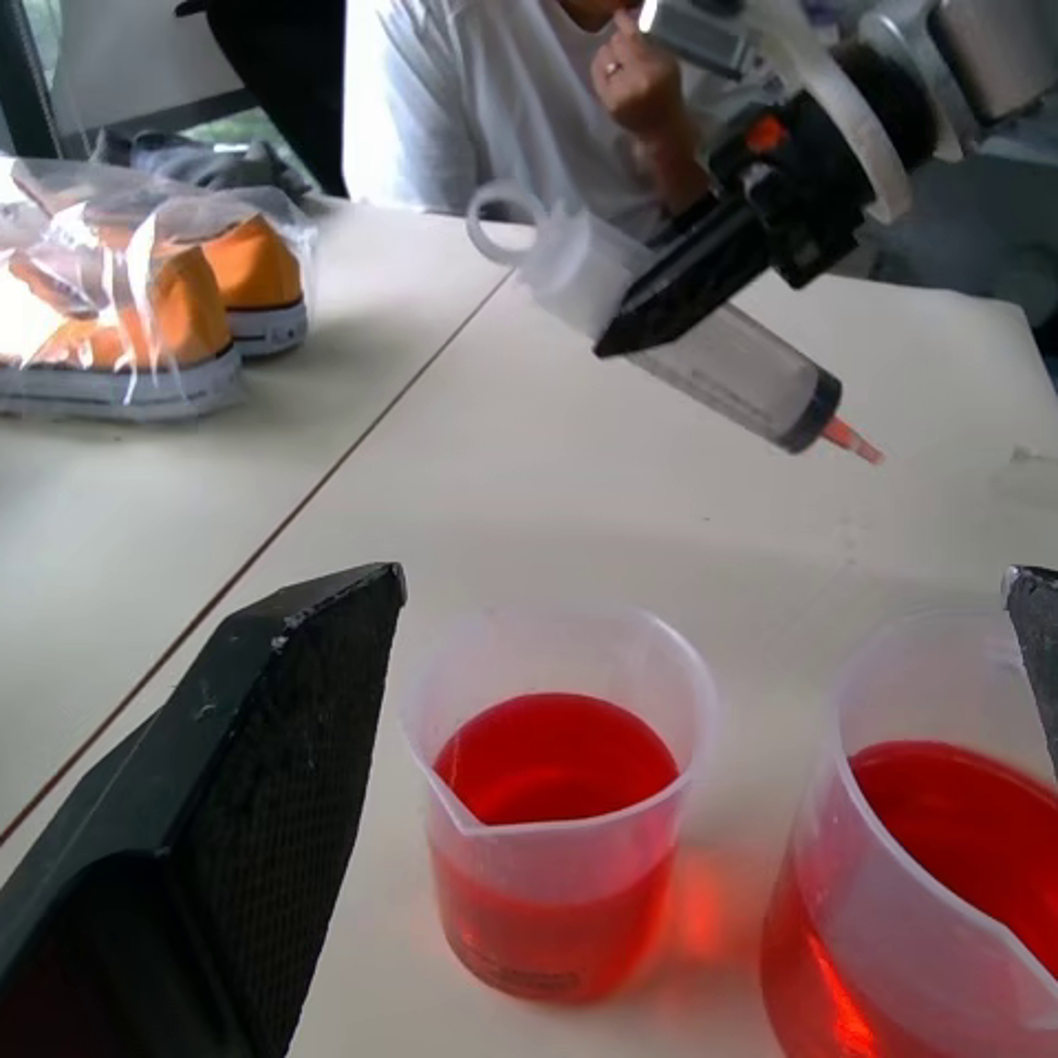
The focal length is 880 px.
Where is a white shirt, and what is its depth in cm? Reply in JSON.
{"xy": [468, 93], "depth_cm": 87.2}
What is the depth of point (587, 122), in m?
0.911
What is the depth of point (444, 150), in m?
0.891
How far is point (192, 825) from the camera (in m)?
0.058
